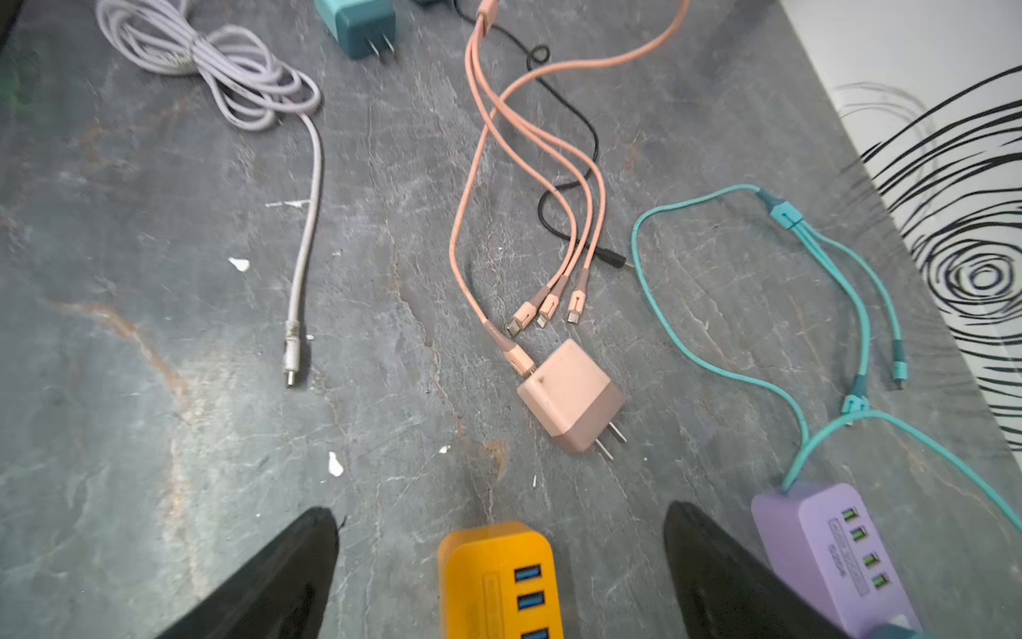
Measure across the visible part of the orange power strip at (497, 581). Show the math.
Real span ~ 5.1 cm
Edge pixels: (439, 583), (557, 579)
Span in the image = sqrt((557 - 439)**2 + (583 - 579)**2) = 118 px
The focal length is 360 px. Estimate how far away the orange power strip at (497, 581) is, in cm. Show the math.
Distance = focal length * real span / span in the image = 360 * 5.1 / 118 = 15.6 cm
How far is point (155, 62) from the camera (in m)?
0.219
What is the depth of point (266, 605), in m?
0.067
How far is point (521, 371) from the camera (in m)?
0.212
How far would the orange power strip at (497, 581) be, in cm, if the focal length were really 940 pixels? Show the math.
Distance = focal length * real span / span in the image = 940 * 5.1 / 118 = 40.6 cm
